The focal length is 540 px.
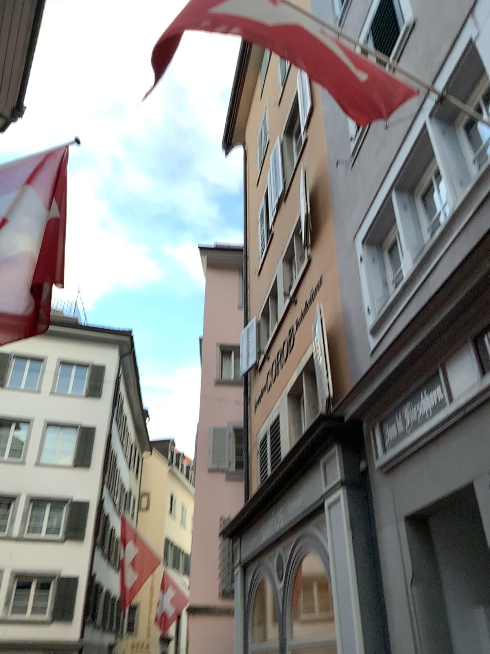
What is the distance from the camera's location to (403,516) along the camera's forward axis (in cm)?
434

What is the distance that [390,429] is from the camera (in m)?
4.58

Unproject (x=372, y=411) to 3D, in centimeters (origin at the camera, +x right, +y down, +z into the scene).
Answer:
(113, 79, 475)

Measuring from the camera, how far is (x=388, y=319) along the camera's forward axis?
4656mm

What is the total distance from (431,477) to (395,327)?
3.76 feet

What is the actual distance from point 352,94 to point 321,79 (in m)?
0.14

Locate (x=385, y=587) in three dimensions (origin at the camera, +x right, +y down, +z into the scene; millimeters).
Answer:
(1141, 2153, 4383)

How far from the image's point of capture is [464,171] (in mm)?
4074

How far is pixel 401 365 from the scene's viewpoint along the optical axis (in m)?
4.32

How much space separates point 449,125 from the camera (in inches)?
167

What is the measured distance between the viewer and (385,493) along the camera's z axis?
4562 millimetres

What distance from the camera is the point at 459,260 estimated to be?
3.39 metres

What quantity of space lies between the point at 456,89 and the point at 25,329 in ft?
12.0

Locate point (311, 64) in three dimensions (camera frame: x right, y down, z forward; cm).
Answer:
(26, -100, 212)

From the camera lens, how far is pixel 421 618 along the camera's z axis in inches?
158
